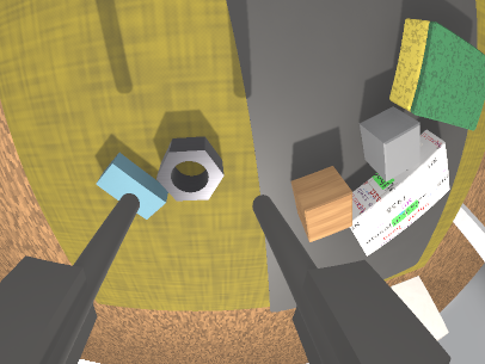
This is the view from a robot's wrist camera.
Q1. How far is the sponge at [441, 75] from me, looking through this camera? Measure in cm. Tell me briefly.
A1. The depth of the sponge at [441, 75] is 12.9 centimetres.

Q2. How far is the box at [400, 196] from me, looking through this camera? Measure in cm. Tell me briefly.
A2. The depth of the box at [400, 196] is 19.2 centimetres.

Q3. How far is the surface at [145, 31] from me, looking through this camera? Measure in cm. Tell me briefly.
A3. The depth of the surface at [145, 31] is 12.2 centimetres.

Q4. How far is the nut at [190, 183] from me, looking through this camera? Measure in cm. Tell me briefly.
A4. The depth of the nut at [190, 183] is 17.7 centimetres.

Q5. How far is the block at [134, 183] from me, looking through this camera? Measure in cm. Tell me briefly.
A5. The depth of the block at [134, 183] is 16.3 centimetres.

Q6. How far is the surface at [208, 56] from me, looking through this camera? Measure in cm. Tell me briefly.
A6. The depth of the surface at [208, 56] is 13.8 centimetres.

